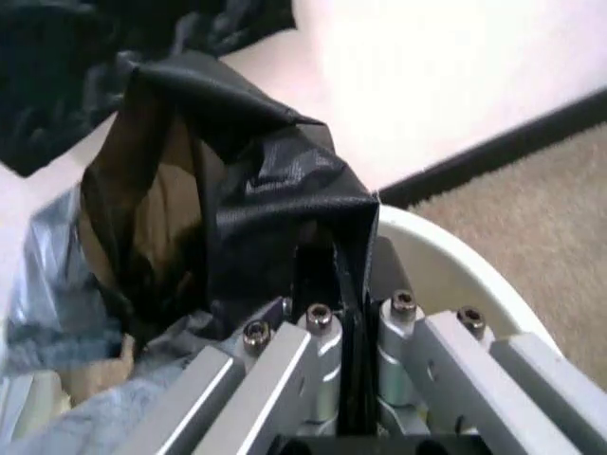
Input: distance camera the spot at pixel (x=331, y=383)
1: 26.2 cm
2: 15.1 cm
3: 8.7 cm
Output: 3: 8.7 cm
Input: How far is the spot at pixel (x=486, y=29) located from the spot at pixel (x=368, y=77)?
1: 4.0 cm
2: 14.6 cm
3: 7.6 cm
4: 28.2 cm
Output: 2: 14.6 cm
Input: depth of the spot at pixel (x=552, y=45)
1: 39.1 cm
2: 76.9 cm
Output: 1: 39.1 cm
Input: How far is the spot at pixel (x=455, y=157) from the spot at pixel (x=580, y=80)?
1: 38.8 cm
2: 17.9 cm
Output: 2: 17.9 cm
Input: how far apart the spot at pixel (x=331, y=383) and the spot at pixel (x=552, y=45)
1: 14.5 cm
2: 48.8 cm
3: 26.7 cm
4: 89.5 cm
Output: 2: 48.8 cm
